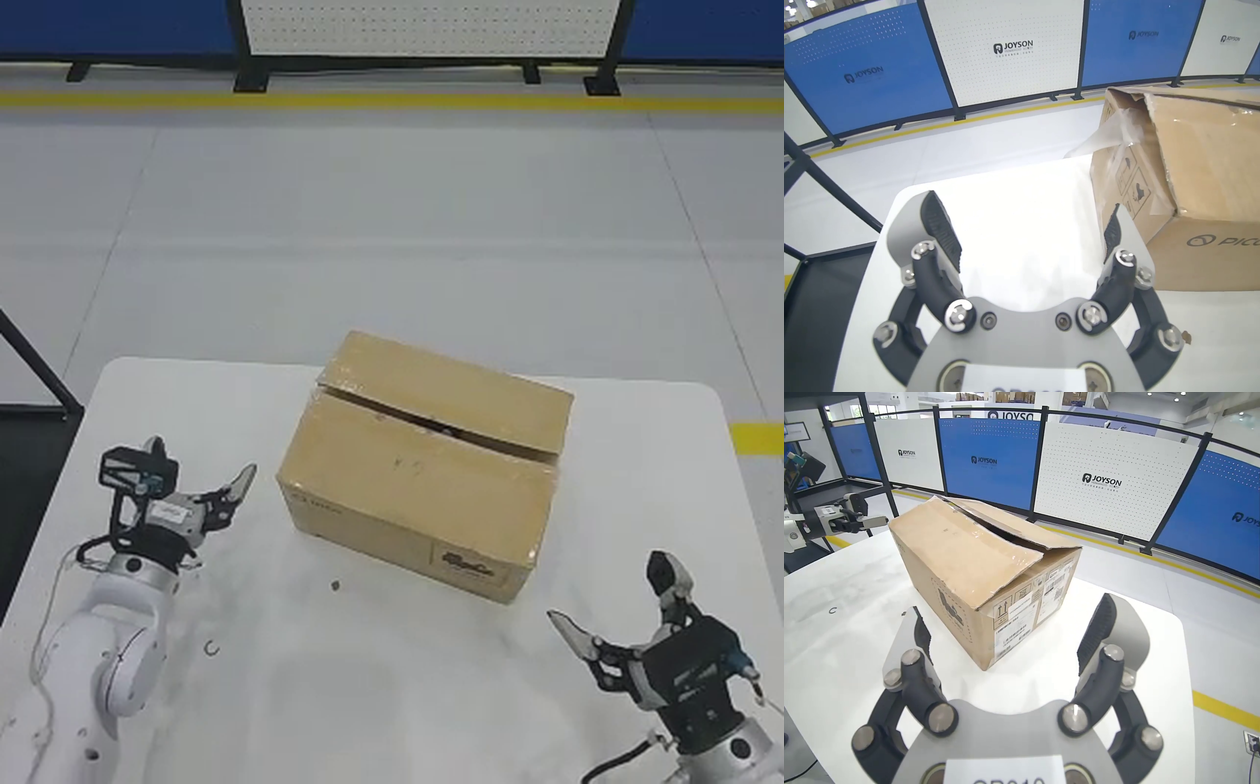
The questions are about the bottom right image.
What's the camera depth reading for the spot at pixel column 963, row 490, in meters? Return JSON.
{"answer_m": 2.70}
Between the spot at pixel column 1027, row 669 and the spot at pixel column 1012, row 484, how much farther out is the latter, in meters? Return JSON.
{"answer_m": 2.01}
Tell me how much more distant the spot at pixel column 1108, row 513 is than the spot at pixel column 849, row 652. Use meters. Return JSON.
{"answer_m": 1.77}
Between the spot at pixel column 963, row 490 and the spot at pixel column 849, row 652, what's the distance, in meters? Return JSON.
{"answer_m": 2.93}
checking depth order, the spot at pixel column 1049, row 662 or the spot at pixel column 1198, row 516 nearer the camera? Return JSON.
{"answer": "spot at pixel column 1049, row 662"}
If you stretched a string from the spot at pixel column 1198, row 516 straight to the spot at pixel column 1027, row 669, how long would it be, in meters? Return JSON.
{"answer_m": 2.45}
